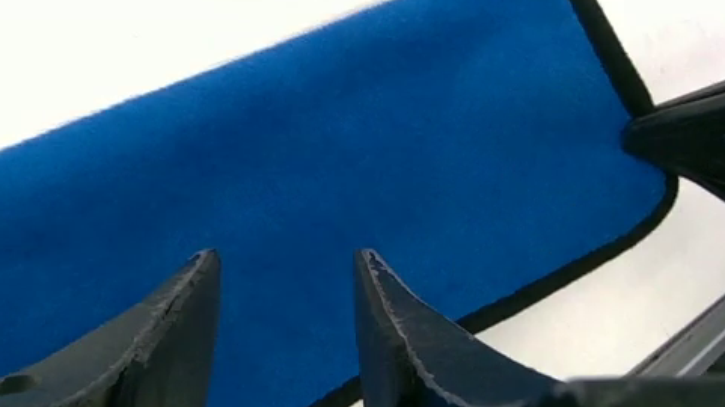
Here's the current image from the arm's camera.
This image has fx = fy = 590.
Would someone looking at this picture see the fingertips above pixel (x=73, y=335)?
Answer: Yes
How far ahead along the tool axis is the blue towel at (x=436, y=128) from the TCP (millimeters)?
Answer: 94 mm
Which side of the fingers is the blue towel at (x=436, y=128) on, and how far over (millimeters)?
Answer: Right 57 mm
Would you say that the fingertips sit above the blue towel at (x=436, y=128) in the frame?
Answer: No
